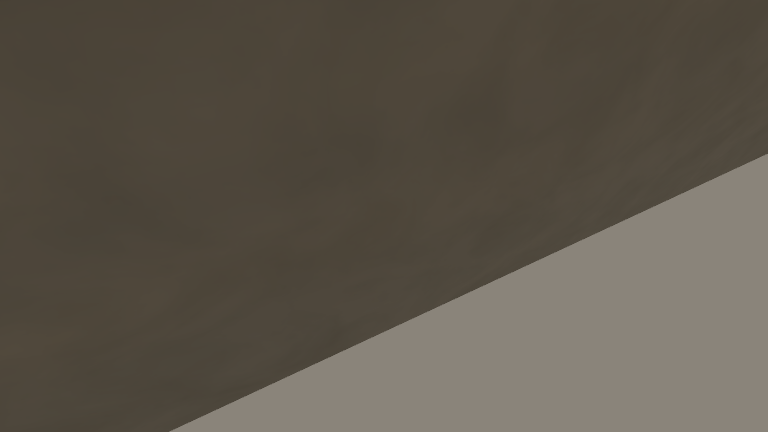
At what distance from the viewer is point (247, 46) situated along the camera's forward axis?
1.915 feet

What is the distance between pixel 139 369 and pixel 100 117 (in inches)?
34.38

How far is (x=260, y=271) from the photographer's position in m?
1.027

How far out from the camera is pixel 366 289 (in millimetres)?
1411

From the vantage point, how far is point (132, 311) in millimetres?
910

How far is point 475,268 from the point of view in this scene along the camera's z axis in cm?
178.1

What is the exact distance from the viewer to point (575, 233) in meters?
2.101

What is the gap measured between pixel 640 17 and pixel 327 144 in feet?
2.913

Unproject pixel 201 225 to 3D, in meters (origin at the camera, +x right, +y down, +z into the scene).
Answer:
(-0.399, 0.021, 0.809)

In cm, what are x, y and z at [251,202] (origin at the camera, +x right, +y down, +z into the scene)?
(-29.6, -3.0, 82.6)

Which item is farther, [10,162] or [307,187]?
[307,187]

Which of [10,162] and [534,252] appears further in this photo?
[534,252]

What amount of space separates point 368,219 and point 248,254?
1.117 feet

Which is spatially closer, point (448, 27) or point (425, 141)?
point (448, 27)

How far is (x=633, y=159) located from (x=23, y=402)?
231.9cm

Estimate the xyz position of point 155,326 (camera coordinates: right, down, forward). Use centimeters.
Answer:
(-61.4, 29.7, 99.4)

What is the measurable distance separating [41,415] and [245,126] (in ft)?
3.589

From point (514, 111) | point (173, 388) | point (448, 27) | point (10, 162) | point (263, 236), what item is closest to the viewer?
point (10, 162)

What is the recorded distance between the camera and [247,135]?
0.699 m

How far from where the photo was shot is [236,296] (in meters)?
1.062

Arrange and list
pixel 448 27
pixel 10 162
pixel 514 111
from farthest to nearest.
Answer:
pixel 514 111 > pixel 448 27 > pixel 10 162

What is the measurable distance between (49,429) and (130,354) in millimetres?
416

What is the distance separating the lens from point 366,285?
1.386 meters
